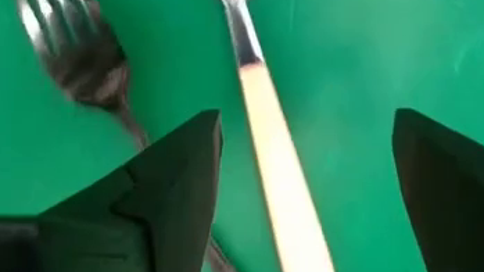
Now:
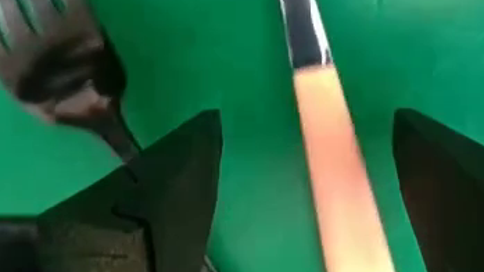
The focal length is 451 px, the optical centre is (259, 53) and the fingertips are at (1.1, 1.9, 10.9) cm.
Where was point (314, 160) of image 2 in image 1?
[257, 141]
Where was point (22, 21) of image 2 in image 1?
[65, 37]
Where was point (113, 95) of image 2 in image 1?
[124, 86]
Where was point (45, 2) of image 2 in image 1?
[81, 25]
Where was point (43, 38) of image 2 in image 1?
[79, 48]
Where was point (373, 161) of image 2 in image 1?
[300, 143]
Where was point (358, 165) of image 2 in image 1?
[290, 147]
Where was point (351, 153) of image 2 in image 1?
[284, 136]
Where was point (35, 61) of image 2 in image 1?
[73, 64]
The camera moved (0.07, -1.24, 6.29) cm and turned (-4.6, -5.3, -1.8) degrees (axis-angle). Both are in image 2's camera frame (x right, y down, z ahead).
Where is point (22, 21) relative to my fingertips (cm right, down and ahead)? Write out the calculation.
Match in image 1: (65, 37)
Lens distortion: small
Corrected for the turn = (65, 37) rotated by (4.6, 5.3, 1.8) degrees = (113, -4)
Shift in x = 113 - 22 = 91 px
Pixels from centre = 113 - 259 = -146 px
Depth = (focal length * move right - pixels from centre * move ahead) / shift = (451 * 0.07 - (-146) * 6.29) / 91 = (31.57 - (-918.34)) / 91 = 949.91 / 91 = 10.4 cm
Right of the camera = (x - centre x) * depth / focal length = (22 - 259) * 10.4 / 451 = -5.5 cm
Down from the camera = (y - centre y) * depth / focal length = (21 - 53) * 10.4 / 451 = -0.7 cm
From the fingertips = (right, down, depth) - fingertips = (-5.5, -0.7, 10.4) - (1.1, 1.9, 10.9) = (-6.6, -2.6, -0.5) cm
Would the fingertips close on that exact spot? no
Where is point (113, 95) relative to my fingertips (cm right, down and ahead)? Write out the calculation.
Match in image 1: (124, 86)
Lens distortion: small
Corrected for the turn = (124, 86) rotated by (4.6, 5.3, 1.8) degrees = (168, 46)
Shift in x = 168 - 113 = 55 px
Pixels from centre = 168 - 259 = -91 px
Depth = (focal length * move right - pixels from centre * move ahead) / shift = (451 * 0.07 - (-91) * 6.29) / 55 = (31.57 - (-572.39)) / 55 = 603.96 / 55 = 11.0 cm
Right of the camera = (x - centre x) * depth / focal length = (113 - 259) * 11.0 / 451 = -3.6 cm
Down from the camera = (y - centre y) * depth / focal length = (95 - 53) * 11.0 / 451 = 1.0 cm
From the fingertips = (right, down, depth) - fingertips = (-3.6, 1.0, 11.0) - (1.1, 1.9, 10.9) = (-4.7, -0.9, 0.1) cm
Would the fingertips close on that exact spot? maybe
